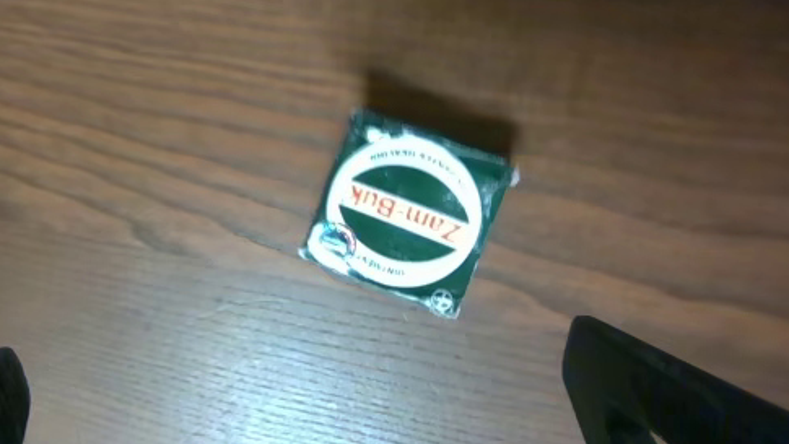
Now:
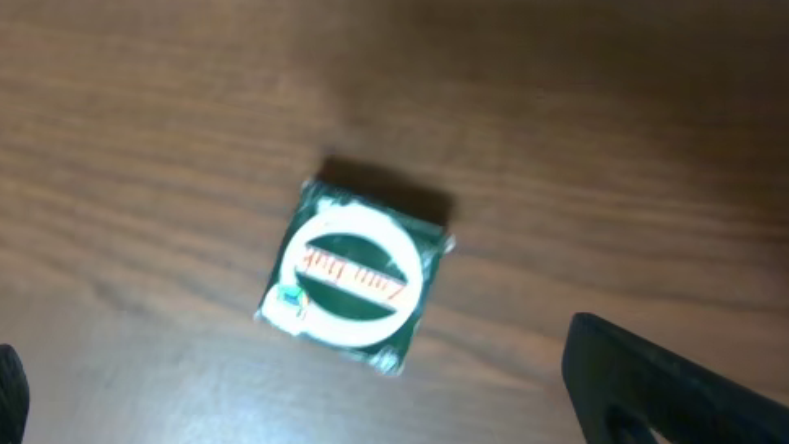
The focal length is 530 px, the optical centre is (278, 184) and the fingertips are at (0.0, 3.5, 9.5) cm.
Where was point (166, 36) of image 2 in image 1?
out of view
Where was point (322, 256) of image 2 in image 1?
[371, 192]
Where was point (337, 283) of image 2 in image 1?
[388, 221]
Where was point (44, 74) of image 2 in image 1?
[73, 4]
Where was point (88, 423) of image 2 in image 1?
[130, 363]
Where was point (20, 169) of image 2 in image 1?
[52, 107]
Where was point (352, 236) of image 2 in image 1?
[404, 169]
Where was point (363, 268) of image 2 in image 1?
[416, 205]
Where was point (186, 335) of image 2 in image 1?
[227, 276]
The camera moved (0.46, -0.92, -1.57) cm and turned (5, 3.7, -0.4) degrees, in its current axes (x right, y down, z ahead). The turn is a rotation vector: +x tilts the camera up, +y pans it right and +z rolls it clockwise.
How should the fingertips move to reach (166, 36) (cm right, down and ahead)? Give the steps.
Match in image 1: out of view, so can't triangulate
Depth by eye ≈ 25.8 cm
Right of the camera = (x - centre x) · depth / focal length = (166 - 278) · 25.8 / 530 = -5.5 cm
Down from the camera = (y - centre y) · depth / focal length = (36 - 184) · 25.8 / 530 = -7.2 cm
Offset = (right, down, depth) - fingertips = (-5.5, -7.2, 25.8) - (0.0, 3.5, 9.5) = (-5.5, -10.7, 16.3) cm
Between the fingers? no
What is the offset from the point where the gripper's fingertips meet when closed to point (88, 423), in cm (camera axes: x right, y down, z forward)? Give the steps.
Match in image 1: (130, 363)
Lens distortion: small
Without the rotation = (130, 363) rotated by (-5, -3.7, 0.4) degrees = (85, 419)
Parallax in y = 419 - 423 = -4 px, too small to triangulate
Depth by eye ≈ 25.5 cm
Right of the camera = (x - centre x) · depth / focal length = (88 - 278) · 25.5 / 530 = -9.1 cm
Down from the camera = (y - centre y) · depth / focal length = (423 - 184) · 25.5 / 530 = 11.5 cm
Offset = (right, down, depth) - fingertips = (-9.1, 11.5, 25.5) - (0.0, 3.5, 9.5) = (-9.1, 8.0, 16.0) cm
Between the fingers? no
